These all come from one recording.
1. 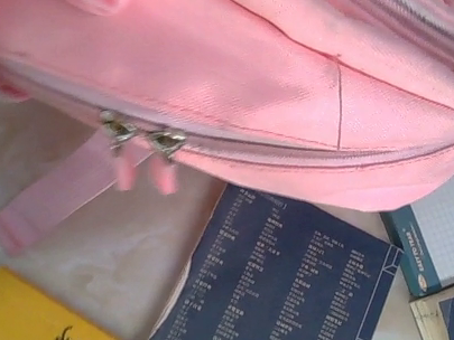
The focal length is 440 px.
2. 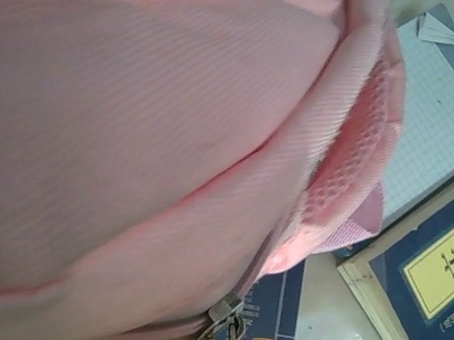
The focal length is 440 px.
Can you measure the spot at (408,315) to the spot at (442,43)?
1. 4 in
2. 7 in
2
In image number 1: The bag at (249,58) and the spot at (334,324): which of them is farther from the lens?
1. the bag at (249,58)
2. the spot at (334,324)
2
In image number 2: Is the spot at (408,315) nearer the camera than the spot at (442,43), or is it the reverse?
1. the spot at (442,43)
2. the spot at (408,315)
2
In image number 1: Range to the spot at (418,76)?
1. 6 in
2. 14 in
1
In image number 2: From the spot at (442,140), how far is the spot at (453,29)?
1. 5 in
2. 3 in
2
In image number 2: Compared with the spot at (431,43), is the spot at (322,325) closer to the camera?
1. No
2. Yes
2
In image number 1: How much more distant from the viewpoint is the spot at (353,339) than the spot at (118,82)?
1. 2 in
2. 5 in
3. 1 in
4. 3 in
2
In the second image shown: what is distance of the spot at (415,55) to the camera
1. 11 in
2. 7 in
1
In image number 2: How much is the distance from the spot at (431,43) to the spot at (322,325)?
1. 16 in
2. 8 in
2
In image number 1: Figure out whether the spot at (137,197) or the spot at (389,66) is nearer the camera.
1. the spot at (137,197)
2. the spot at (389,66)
2
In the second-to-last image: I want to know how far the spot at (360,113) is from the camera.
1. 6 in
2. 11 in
1
